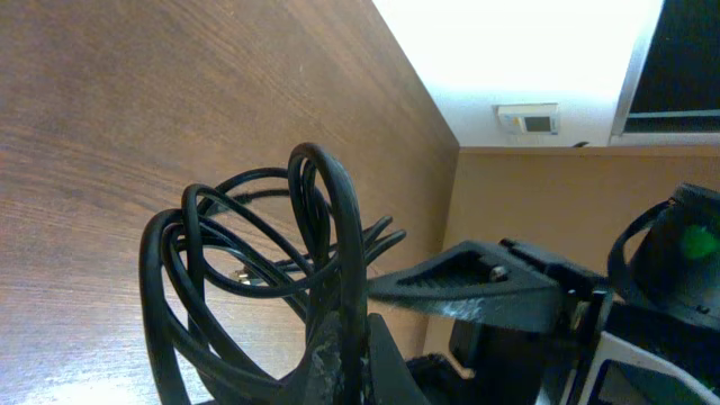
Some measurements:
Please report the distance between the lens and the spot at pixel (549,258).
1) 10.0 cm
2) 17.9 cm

2)

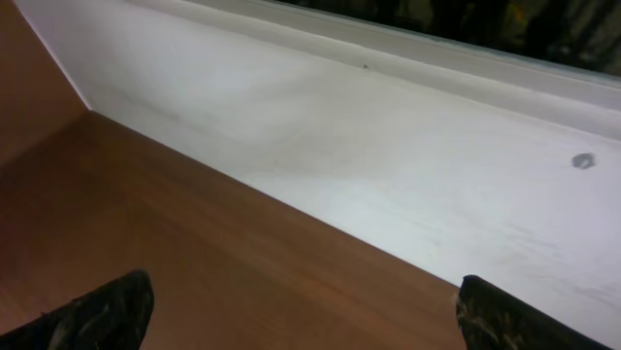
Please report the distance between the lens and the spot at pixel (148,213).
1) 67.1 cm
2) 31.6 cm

1)

